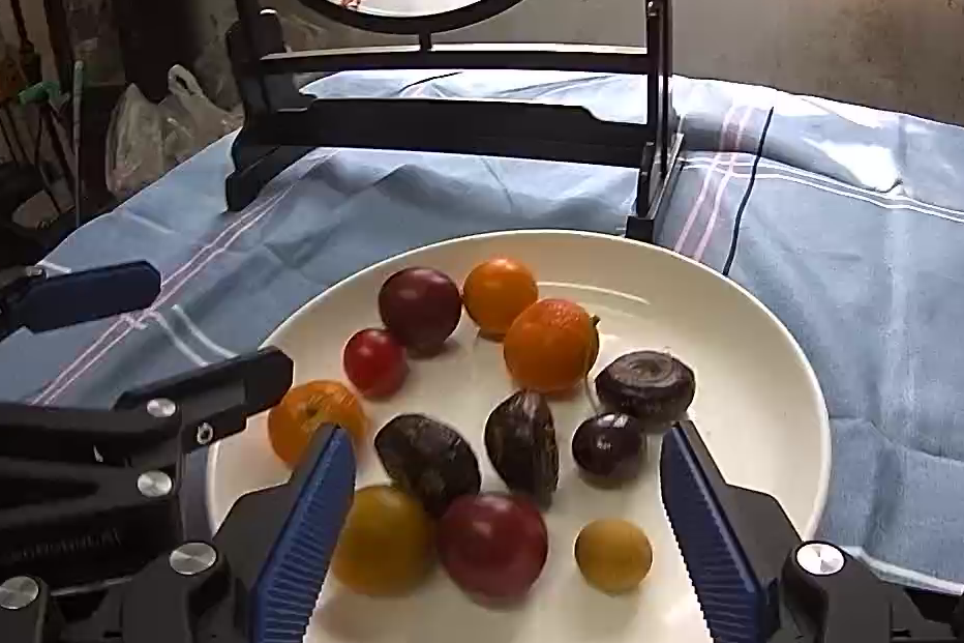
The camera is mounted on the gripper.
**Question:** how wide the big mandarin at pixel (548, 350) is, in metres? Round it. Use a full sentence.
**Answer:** A gripper closing on the big mandarin at pixel (548, 350) needs an opening of about 0.04 metres.

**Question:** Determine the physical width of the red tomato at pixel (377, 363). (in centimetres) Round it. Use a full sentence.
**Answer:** In reality, the red tomato at pixel (377, 363) is 3 centimetres wide.

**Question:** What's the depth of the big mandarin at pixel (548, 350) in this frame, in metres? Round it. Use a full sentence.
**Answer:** The estimated depth of the big mandarin at pixel (548, 350) from the camera is 0.27 metres.

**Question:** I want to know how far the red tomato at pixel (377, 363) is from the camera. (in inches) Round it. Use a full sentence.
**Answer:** In camera coordinates, the red tomato at pixel (377, 363) has a depth of 11 inches.

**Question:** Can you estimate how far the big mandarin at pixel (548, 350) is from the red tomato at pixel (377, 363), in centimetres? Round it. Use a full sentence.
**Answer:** From the red tomato at pixel (377, 363) to the big mandarin at pixel (548, 350) it is 8 centimetres.

